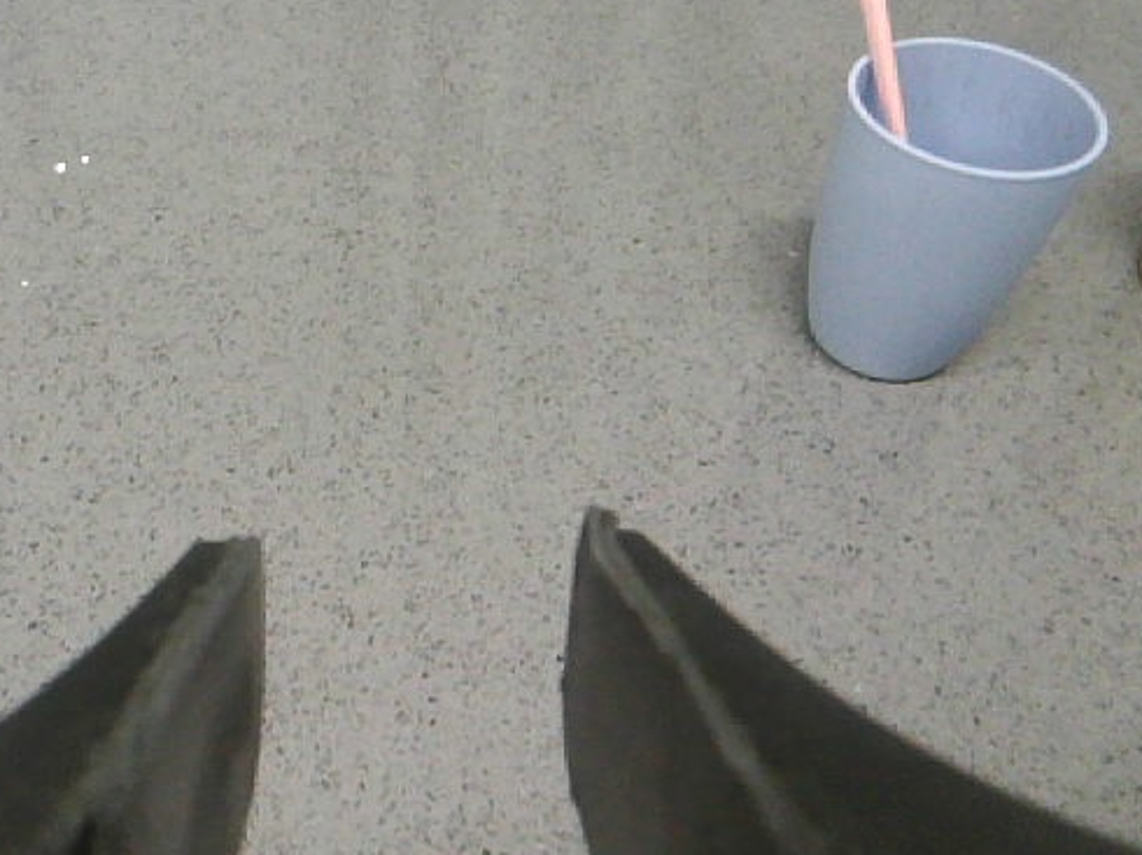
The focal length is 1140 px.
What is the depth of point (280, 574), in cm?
36.7
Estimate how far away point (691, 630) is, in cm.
9.5
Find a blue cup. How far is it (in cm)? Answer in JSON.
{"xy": [933, 220], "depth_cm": 35.9}
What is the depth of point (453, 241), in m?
0.48
